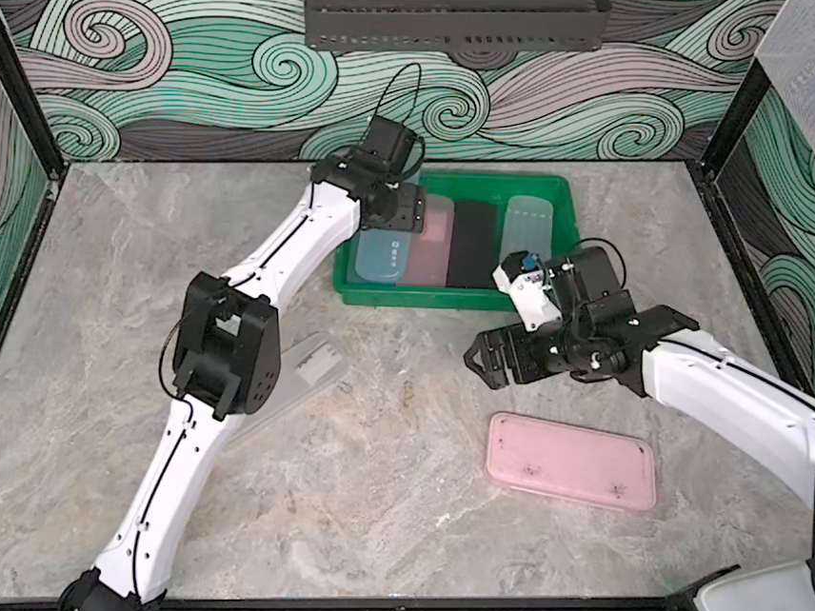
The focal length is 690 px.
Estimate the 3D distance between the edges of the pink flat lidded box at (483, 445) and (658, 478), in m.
0.214
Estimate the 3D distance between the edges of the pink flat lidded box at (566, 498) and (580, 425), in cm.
9.4
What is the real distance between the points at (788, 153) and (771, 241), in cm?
14.4
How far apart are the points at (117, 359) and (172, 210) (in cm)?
28.5
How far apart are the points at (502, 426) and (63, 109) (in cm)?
88.4
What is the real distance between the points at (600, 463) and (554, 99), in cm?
60.3
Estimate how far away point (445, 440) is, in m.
0.913
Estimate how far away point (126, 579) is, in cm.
65.2
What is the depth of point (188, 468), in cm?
66.2
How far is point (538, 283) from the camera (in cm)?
79.9
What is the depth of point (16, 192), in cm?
115.7
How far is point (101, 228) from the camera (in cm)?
114.5
